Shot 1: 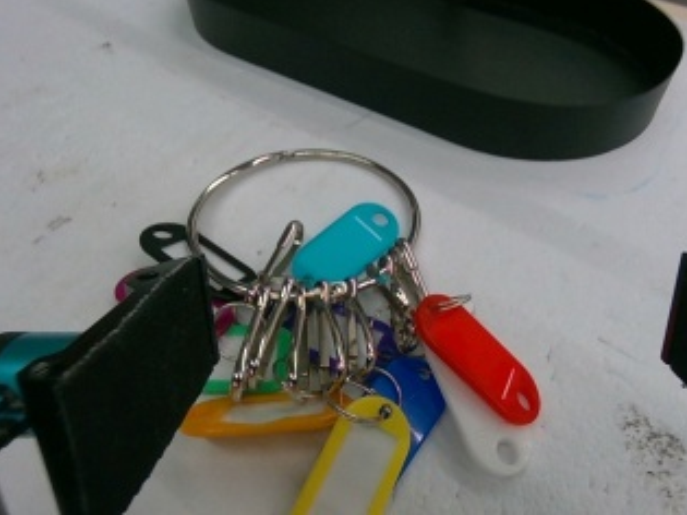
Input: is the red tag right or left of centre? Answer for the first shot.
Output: right
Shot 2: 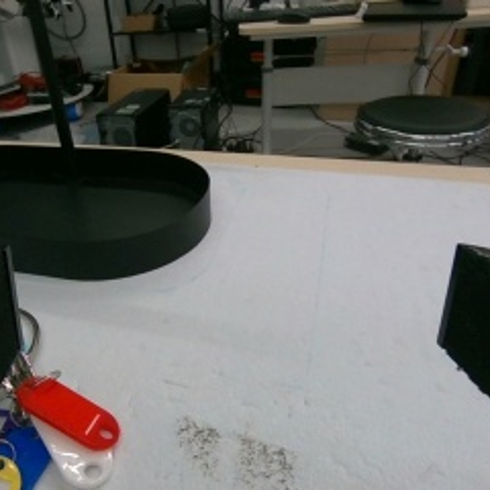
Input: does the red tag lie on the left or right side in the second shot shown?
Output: left
